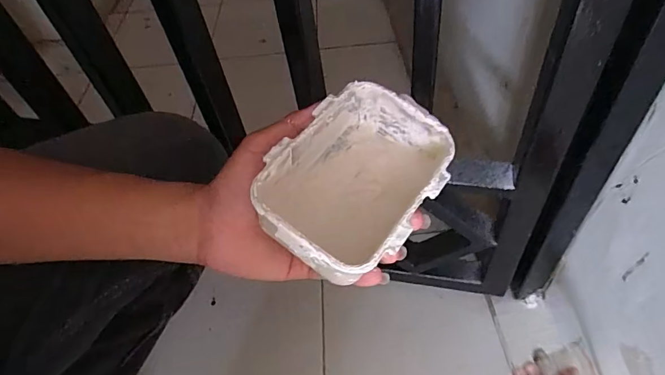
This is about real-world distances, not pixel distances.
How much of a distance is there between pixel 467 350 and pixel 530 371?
221 mm

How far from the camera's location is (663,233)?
17.70 inches

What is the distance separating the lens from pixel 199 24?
46.1 cm

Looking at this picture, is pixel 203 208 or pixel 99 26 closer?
pixel 203 208

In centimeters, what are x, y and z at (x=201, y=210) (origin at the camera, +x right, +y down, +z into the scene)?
(-9.1, 1.6, 30.9)

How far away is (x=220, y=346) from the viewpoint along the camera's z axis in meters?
0.69

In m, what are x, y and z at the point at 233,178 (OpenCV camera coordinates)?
(-0.069, -0.006, 0.309)

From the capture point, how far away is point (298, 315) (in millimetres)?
706

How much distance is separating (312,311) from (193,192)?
446mm

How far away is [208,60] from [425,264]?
38.9 cm

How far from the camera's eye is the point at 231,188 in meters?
0.31

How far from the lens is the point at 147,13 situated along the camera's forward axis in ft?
4.40

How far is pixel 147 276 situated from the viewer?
376 millimetres

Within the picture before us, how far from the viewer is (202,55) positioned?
0.48 metres

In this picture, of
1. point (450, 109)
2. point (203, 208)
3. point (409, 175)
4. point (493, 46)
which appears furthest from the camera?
point (450, 109)

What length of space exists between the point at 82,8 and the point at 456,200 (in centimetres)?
44.3

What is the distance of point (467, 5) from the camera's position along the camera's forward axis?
0.81 meters

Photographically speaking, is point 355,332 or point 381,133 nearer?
point 381,133

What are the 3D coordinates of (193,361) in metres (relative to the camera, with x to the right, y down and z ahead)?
(-0.211, 0.265, 0.682)

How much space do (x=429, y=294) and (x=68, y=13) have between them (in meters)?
0.59

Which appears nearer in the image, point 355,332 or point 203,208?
point 203,208

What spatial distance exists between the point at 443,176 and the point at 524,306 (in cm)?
43.4

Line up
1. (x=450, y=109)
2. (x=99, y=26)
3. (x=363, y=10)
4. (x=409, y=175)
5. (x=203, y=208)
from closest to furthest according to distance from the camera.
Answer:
(x=203, y=208)
(x=409, y=175)
(x=99, y=26)
(x=450, y=109)
(x=363, y=10)
